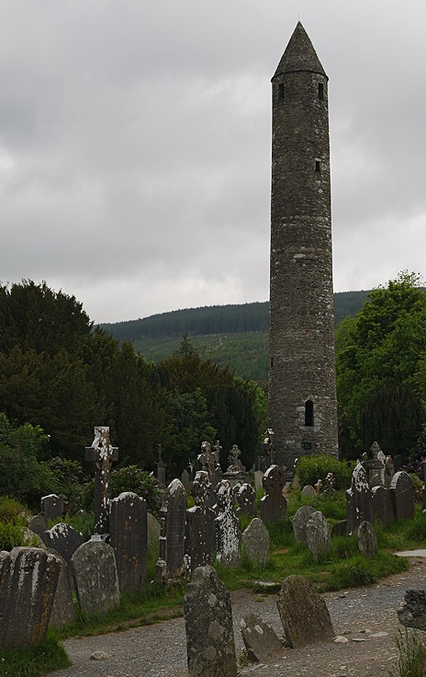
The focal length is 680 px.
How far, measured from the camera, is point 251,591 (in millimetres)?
8875

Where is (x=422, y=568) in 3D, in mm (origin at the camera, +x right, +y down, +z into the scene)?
(2910, 3191, 9449)

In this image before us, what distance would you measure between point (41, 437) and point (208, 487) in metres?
8.28

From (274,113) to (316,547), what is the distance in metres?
19.4

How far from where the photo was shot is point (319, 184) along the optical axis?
25.0 m

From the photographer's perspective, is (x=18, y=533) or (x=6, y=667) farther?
(x=18, y=533)

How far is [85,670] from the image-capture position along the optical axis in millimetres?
5999

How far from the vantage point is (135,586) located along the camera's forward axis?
28.2 ft

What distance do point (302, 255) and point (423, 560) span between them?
51.8ft

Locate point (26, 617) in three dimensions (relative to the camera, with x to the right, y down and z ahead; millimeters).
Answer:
(-1675, 2498, 6074)

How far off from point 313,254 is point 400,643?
20331 mm

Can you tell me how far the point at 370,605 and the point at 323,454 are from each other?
51.6 feet

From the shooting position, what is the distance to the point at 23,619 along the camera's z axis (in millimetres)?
6058

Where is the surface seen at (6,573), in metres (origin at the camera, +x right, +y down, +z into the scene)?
(-1.83, 2.09, 6.03)

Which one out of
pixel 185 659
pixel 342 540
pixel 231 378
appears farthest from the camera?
pixel 231 378

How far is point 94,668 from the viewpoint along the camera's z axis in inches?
239

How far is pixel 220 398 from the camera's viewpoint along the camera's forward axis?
109 feet

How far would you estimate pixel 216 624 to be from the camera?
5.22 metres

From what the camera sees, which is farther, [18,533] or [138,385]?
[138,385]

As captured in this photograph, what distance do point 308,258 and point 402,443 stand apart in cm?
778

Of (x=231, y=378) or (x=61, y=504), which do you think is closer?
(x=61, y=504)

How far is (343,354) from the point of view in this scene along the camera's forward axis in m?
38.5

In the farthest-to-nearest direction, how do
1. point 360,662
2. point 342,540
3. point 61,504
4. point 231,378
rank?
point 231,378
point 61,504
point 342,540
point 360,662
